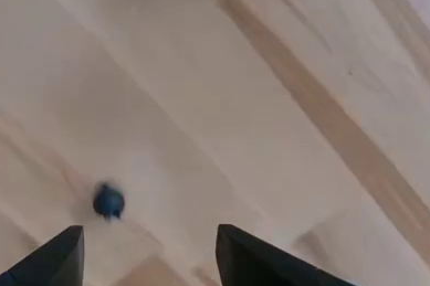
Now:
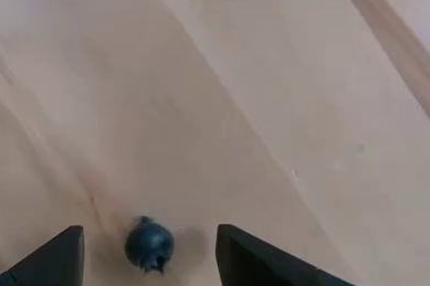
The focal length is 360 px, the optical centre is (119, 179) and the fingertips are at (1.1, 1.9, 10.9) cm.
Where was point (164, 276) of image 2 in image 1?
[121, 219]
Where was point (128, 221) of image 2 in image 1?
[93, 188]
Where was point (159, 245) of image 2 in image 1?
[115, 202]
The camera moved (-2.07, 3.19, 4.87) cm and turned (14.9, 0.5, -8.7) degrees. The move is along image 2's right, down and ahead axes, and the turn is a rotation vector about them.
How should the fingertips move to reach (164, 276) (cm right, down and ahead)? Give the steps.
Same point in image 1: (121, 219)
Lens distortion: small
Without the rotation = (121, 219) rotated by (-14.9, -0.5, 8.7) degrees = (104, 318)
Shift in x = 104 - 164 = -60 px
Pixels from centre = 104 - 119 = -15 px
Depth = (focal length * move right - pixels from centre * move ahead) / shift = (360 * (-2.07) - (-15) * 4.87) / (-60) = (-745.2 - (-73.05)) / (-60) = -672.15 / (-60) = 11.2 cm
Right of the camera = (x - centre x) * depth / focal length = (164 - 119) * 11.2 / 360 = 1.4 cm
Down from the camera = (y - centre y) * depth / focal length = (276 - 179) * 11.2 / 360 = 3.0 cm
From the fingertips = (right, down, depth) - fingertips = (1.4, 3.0, 11.2) - (1.1, 1.9, 10.9) = (0.3, 1.1, 0.3) cm
Would closing now pinch that exact spot? maybe
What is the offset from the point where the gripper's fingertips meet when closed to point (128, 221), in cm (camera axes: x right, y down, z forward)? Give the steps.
Same point in image 1: (93, 188)
Lens distortion: small
Without the rotation = (93, 188) rotated by (-14.9, -0.5, 8.7) degrees = (80, 280)
Shift in y = 280 - 221 = 59 px
Pixels from centre = 280 - 179 = 101 px
Depth = (focal length * move down - pixels from centre * move ahead) / shift = (360 * 3.19 - 101 * 4.87) / 59 = (1148.4 - 491.87) / 59 = 656.53 / 59 = 11.1 cm
Right of the camera = (x - centre x) * depth / focal length = (128 - 119) * 11.1 / 360 = 0.3 cm
Down from the camera = (y - centre y) * depth / focal length = (221 - 179) * 11.1 / 360 = 1.3 cm
From the fingertips = (right, down, depth) - fingertips = (0.3, 1.3, 11.1) - (1.1, 1.9, 10.9) = (-0.8, -0.6, 0.2) cm
Would closing now pinch that exact spot? yes
